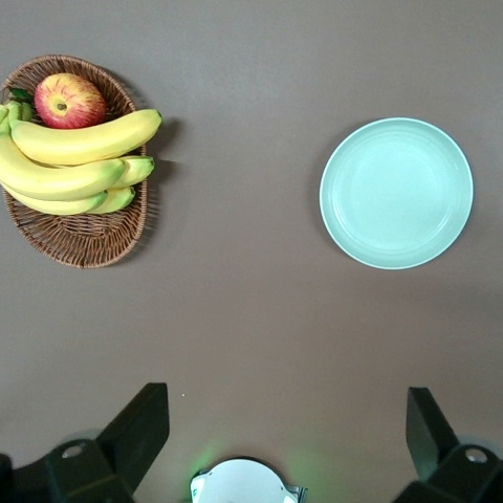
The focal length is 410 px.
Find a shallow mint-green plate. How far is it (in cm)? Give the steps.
Location: (397, 182)
Endpoints: (320, 193), (472, 193)
Size in pixels = 472 - 320 = 152 px
Real size ≈ 20.1 cm
Distance from the camera = focal length * real size / size in pixels = 410 * 20.1 / 152 = 54.2 cm
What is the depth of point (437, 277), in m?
0.585
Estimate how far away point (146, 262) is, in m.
0.604
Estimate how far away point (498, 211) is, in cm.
55.4
